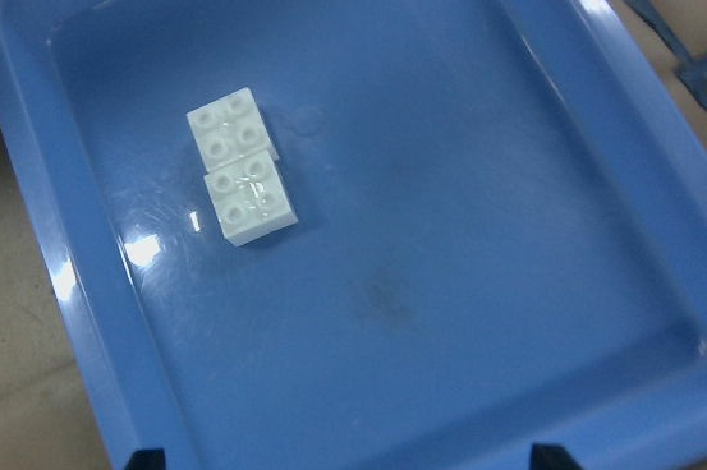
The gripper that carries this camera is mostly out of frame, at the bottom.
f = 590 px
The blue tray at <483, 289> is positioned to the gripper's right.
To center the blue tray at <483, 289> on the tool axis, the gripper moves 0.07 metres right and 0.03 metres up.
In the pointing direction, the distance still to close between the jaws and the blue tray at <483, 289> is 0.10 metres.
